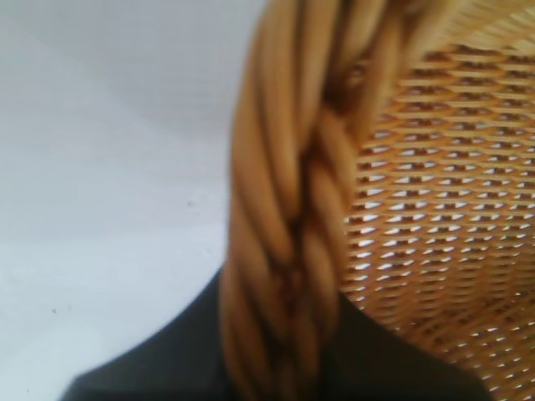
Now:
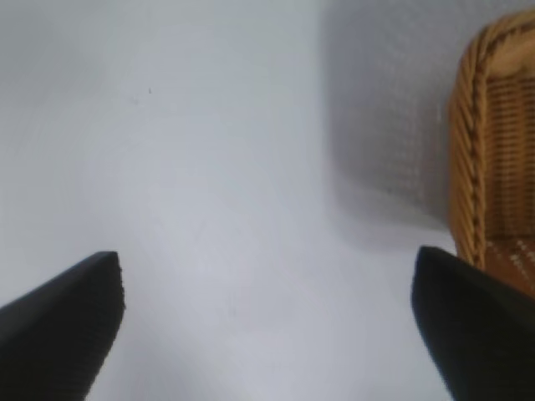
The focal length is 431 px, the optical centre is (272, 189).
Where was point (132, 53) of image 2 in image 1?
out of view
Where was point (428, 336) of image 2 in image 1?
on the gripper
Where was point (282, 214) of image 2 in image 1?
[5, 207]
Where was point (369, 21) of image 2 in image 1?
out of view
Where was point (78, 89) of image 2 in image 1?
out of view
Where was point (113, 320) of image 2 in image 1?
on the gripper
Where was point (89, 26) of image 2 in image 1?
out of view
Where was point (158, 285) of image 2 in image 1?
out of view
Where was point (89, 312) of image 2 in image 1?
on the gripper
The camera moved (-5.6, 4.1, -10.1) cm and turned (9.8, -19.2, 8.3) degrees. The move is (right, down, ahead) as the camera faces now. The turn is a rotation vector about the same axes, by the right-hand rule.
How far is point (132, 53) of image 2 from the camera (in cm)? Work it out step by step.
In image 1: out of view, so can't triangulate
Depth ≈ 31.2 cm
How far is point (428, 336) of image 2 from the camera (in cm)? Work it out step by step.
In image 1: it moves with the camera, so can't triangulate
Depth ≈ 11.6 cm
